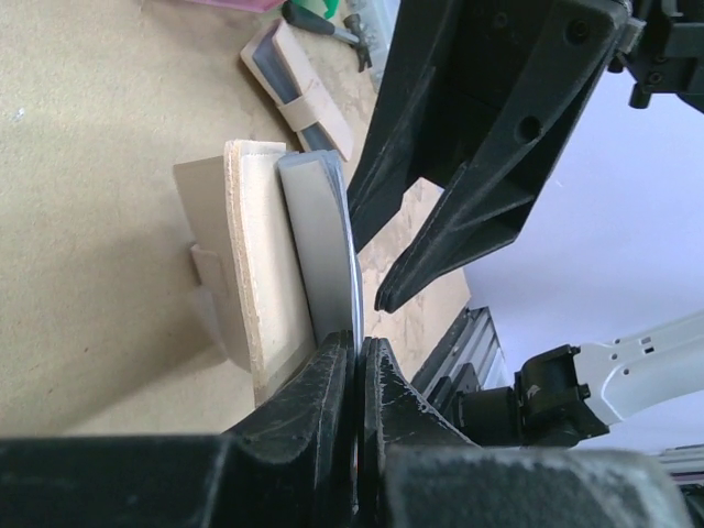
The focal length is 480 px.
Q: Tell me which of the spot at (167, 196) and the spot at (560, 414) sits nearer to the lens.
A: spot at (167, 196)
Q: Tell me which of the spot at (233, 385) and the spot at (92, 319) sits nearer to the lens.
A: spot at (92, 319)
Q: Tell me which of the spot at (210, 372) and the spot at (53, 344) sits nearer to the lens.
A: spot at (53, 344)
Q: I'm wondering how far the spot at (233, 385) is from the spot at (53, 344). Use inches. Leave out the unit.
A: 4
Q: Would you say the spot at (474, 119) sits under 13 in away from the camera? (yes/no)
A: Yes.
